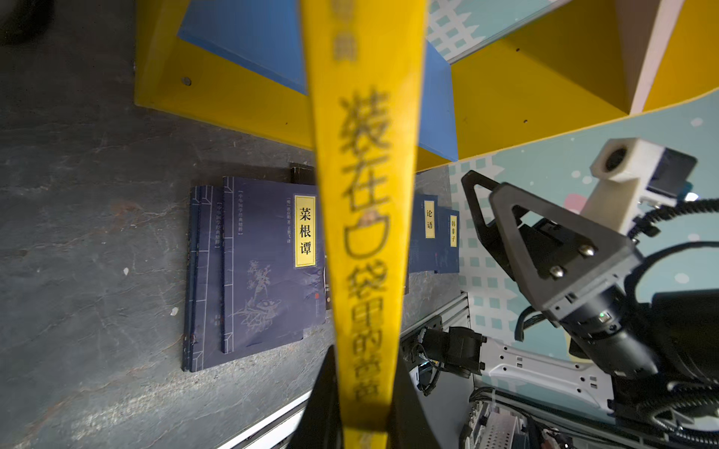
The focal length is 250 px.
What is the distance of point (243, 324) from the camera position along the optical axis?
28.6 centimetres

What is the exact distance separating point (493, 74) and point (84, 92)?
0.595 meters

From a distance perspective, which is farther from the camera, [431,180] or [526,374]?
[431,180]

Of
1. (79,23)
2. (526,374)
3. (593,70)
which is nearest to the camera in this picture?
(79,23)

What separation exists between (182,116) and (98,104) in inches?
2.70

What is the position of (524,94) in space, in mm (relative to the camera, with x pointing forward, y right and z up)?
(452, 292, 208)

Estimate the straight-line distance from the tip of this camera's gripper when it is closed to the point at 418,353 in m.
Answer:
0.556

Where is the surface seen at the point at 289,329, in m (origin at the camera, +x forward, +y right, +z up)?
(0.323, -0.094, -0.134)

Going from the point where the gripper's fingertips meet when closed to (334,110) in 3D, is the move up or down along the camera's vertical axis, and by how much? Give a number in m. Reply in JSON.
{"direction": "up", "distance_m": 0.064}

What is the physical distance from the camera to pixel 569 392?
0.428m

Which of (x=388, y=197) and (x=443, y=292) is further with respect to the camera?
(x=443, y=292)

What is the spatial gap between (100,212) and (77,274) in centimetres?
5.4

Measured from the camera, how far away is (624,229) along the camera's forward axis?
176 millimetres

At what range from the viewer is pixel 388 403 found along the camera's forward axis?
66 millimetres

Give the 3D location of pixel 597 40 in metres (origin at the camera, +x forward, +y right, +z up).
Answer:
(0.386, 0.363, 0.257)

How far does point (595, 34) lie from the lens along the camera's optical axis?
15.23 inches

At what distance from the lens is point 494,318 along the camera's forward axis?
2.587 feet

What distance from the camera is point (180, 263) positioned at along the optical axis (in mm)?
280

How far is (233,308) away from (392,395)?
26.6 cm

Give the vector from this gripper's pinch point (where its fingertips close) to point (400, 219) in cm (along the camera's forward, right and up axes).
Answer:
(-5.2, 0.6, 5.0)

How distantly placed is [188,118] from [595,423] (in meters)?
1.071

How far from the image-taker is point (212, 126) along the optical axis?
31.8 cm

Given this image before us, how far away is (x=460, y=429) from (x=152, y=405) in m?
0.775

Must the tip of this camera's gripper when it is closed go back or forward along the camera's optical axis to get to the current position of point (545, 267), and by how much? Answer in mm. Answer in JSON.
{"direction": "forward", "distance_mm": 78}

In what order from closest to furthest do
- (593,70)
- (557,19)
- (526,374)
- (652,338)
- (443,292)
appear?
(652,338)
(593,70)
(557,19)
(526,374)
(443,292)

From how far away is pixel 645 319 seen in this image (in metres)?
0.202

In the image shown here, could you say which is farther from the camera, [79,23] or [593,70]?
[593,70]
